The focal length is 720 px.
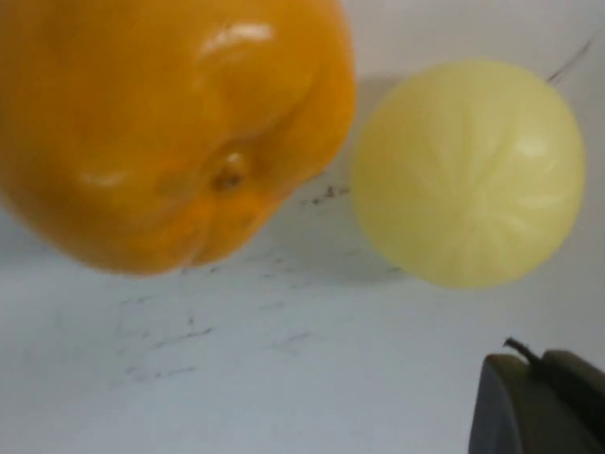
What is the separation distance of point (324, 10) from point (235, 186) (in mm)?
40

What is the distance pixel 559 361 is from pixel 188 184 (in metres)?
0.07

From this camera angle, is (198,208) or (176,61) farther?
(198,208)

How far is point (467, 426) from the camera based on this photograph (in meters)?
0.22

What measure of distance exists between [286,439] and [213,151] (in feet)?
0.36

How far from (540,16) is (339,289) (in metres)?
0.09

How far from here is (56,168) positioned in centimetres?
13.0

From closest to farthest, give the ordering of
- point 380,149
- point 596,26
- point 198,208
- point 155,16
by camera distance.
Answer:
point 155,16 < point 198,208 < point 380,149 < point 596,26

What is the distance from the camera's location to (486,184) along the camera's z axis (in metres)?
0.16

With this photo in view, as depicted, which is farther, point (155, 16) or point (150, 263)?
point (150, 263)

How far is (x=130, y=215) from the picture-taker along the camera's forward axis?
0.14m

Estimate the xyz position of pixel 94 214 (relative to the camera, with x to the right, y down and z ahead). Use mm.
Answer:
(-40, -2, 136)

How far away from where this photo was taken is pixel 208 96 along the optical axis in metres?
0.13

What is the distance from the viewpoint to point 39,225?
0.469 ft

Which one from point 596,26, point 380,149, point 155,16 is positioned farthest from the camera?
point 596,26

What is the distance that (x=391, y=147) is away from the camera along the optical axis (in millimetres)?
172

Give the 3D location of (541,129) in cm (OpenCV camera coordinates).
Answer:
(5.2, -2.2, 16.3)

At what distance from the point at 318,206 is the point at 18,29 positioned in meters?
0.10

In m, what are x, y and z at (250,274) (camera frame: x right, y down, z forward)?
(-0.015, 0.014, 0.208)

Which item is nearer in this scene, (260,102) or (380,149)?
(260,102)

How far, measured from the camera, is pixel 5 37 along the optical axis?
0.425ft

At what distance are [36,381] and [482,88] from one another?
0.496 ft

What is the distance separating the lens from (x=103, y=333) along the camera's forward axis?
210mm
